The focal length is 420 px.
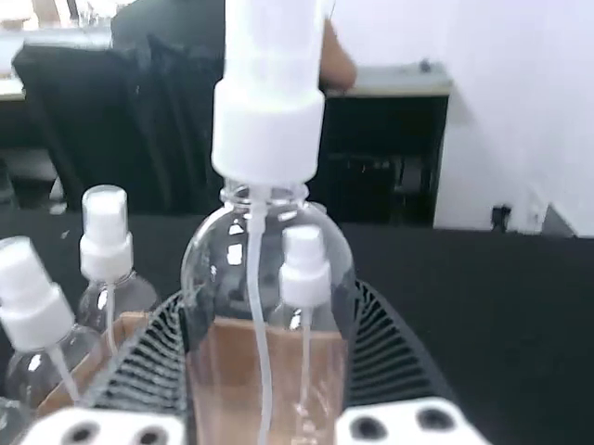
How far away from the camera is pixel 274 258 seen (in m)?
0.104

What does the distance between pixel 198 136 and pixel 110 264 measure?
0.513m

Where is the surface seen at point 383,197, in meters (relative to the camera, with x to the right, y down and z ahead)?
(0.444, -0.101, 2.021)

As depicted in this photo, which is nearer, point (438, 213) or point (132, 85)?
point (132, 85)

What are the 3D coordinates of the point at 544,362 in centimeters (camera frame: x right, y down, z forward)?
(16.6, 9.4, 27.7)

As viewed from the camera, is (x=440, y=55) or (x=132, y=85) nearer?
(x=132, y=85)

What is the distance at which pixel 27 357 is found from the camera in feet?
0.537

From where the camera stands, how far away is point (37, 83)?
0.709 metres

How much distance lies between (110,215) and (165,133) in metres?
0.522

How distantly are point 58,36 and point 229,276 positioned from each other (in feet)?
9.213

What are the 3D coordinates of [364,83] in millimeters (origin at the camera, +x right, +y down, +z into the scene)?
(301, -554, 1742)

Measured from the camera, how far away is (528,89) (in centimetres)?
158.6

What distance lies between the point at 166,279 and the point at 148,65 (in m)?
0.377

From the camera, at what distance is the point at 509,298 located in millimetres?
340

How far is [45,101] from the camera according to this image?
0.729m

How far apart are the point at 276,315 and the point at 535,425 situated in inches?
8.30

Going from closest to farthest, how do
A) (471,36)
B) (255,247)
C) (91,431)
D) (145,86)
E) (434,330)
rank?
(91,431), (255,247), (434,330), (145,86), (471,36)

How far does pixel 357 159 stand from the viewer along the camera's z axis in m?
1.911

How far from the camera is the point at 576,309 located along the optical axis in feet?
1.055

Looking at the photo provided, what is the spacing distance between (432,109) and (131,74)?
4.859 ft

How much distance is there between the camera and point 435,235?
0.436m

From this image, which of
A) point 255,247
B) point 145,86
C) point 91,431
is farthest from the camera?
point 145,86
